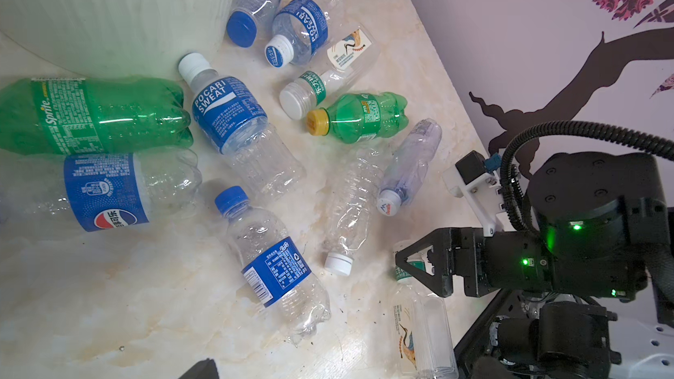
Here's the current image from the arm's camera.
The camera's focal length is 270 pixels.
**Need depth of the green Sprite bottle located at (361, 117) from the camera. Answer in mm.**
354 mm.

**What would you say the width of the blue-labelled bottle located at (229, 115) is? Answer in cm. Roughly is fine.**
6 cm.

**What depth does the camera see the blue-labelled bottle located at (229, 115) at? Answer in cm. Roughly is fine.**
26 cm.

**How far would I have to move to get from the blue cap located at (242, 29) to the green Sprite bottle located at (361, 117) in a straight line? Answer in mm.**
172 mm.

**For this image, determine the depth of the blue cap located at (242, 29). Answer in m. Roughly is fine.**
0.33 m.

